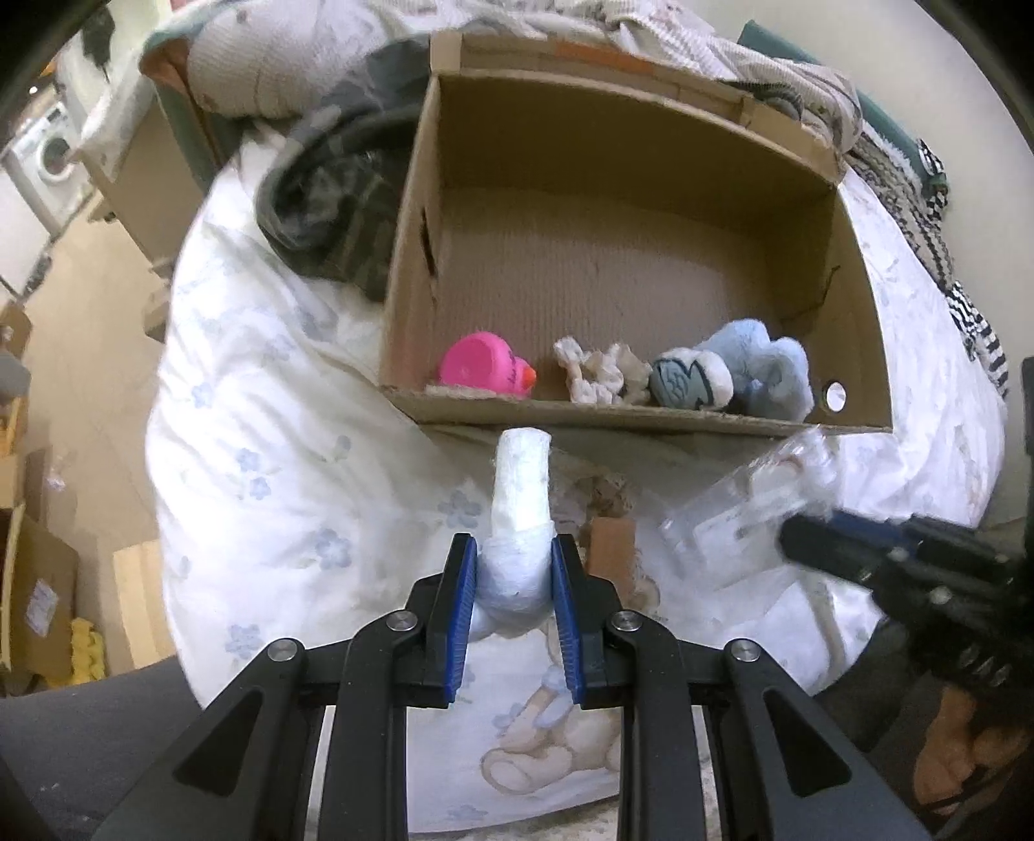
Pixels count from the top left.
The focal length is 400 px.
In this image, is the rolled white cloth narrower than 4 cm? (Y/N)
Y
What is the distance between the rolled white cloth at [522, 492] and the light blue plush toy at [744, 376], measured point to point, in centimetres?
approx. 15.6 cm
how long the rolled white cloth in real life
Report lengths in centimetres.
approx. 6.6 cm
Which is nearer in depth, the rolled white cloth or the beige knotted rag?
the rolled white cloth
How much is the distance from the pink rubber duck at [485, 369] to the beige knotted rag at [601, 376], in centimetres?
approx. 6.4 cm
